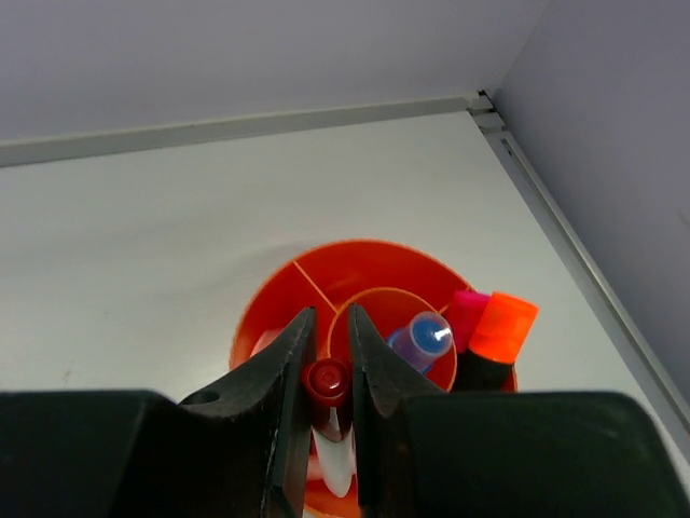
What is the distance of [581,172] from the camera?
17.08 inches

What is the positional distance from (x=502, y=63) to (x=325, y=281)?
0.38m

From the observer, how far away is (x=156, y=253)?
32.6cm

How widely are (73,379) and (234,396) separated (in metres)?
0.26

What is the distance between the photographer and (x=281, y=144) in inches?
15.90

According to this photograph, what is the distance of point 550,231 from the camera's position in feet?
1.41

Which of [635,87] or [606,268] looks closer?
[635,87]

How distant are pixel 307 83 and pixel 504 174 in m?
0.22

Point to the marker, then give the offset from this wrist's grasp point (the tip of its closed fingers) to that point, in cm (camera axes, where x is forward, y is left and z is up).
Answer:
[326, 380], offset (-5.3, 0.0, -0.7)

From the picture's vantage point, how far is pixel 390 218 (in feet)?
1.25

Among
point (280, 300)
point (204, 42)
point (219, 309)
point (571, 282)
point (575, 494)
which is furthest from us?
point (571, 282)

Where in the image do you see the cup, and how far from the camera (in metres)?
(275, 297), 0.231 metres

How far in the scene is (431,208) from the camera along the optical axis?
0.40m

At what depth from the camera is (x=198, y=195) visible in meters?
0.36

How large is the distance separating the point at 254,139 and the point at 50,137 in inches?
6.84

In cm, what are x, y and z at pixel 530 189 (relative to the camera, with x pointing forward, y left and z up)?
(45.6, -19.8, 7.8)

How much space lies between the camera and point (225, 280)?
0.33 meters

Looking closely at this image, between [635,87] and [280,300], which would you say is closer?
[280,300]

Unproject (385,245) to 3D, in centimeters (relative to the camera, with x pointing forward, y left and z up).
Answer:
(25.0, -2.2, 1.0)
